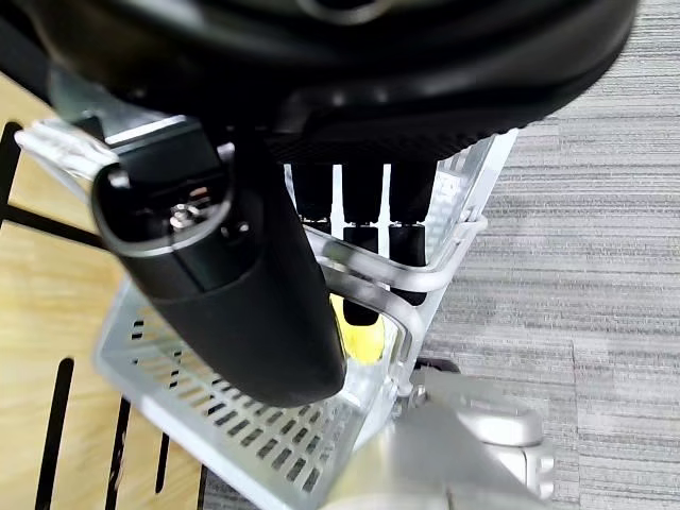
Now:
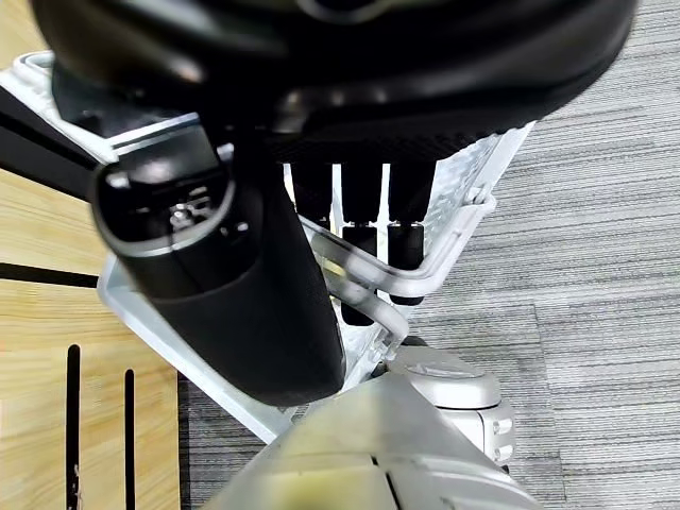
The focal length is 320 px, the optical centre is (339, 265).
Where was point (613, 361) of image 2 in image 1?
[646, 415]
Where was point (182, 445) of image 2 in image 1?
hidden
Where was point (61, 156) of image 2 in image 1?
hidden
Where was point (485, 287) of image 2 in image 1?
[523, 321]
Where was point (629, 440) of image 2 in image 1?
[653, 496]
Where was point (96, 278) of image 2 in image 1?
hidden
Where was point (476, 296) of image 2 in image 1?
[513, 330]
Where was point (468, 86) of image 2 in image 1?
on the gripper
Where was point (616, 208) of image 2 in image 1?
[666, 262]
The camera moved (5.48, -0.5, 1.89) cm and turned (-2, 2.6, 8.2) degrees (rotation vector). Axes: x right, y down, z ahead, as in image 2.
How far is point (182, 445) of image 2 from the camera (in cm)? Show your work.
Match in image 1: hidden, so can't triangulate
Estimated depth ≈ 63.1 cm
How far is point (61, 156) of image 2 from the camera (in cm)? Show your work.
Match in image 1: hidden, so can't triangulate
Estimated depth ≈ 40.1 cm
